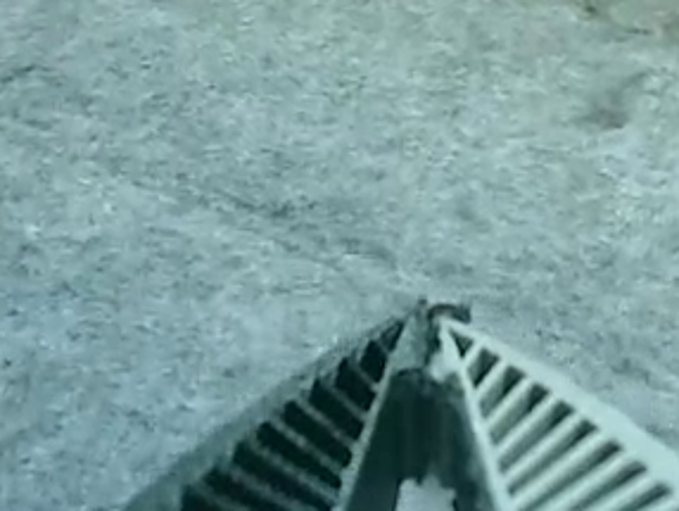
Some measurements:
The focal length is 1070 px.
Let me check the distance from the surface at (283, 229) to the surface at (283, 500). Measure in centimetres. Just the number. 17.2
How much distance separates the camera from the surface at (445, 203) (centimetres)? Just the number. 27.4
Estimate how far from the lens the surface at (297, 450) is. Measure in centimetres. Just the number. 10.9
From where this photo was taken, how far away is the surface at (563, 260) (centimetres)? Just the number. 26.2
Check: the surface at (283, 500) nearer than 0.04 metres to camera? No.
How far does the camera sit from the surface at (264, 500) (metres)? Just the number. 0.102
